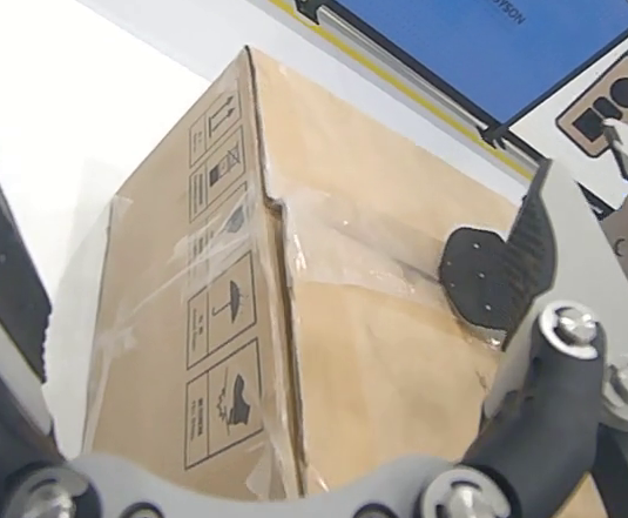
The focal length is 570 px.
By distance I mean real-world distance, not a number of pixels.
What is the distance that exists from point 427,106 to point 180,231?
286.9 centimetres

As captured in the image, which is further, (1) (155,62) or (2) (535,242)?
(1) (155,62)

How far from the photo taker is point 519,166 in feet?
11.566

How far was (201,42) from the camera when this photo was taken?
1.810 meters

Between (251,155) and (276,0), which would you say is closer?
(251,155)

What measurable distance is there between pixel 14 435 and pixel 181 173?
25.4 centimetres

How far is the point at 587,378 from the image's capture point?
0.085 m

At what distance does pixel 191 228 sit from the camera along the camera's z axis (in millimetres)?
285

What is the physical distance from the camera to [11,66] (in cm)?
38.7

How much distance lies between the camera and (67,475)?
0.066m

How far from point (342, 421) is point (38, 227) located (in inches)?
9.34

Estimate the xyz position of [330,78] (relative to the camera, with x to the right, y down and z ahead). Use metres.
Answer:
(0.080, -0.764, 2.328)

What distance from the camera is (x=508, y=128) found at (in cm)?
340.4

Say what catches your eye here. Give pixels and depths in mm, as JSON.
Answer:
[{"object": "box", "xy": [318, 324], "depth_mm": 227}]

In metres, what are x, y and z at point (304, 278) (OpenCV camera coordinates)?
(-0.004, 0.008, 0.234)

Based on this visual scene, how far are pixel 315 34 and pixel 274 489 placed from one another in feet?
8.326

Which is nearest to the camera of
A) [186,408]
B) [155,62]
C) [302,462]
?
[302,462]

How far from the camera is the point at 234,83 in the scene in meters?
0.300
